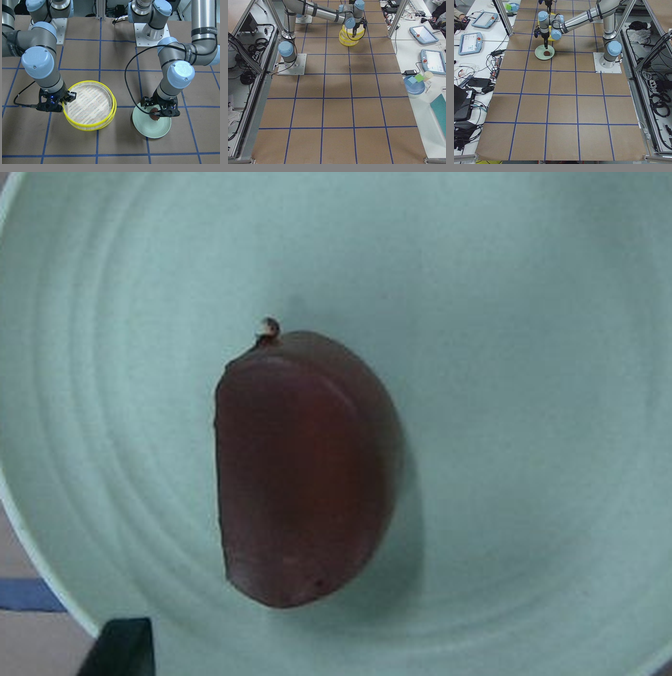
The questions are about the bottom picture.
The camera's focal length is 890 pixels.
1. Along the viewing direction, how far away is the brown bun near (303,469)? Answer in cm. No need to be exact. Answer in a sentence.
The distance from the camera to the brown bun near (303,469) comes out to 20 cm.
2. To get my fingers lined up with the brown bun near (303,469), which way and how far do I move sideways? Answer in cm. No need to be exact. Answer in a sentence.
I need to move sideways to line up with the brown bun near (303,469), and the move is 2 cm left.
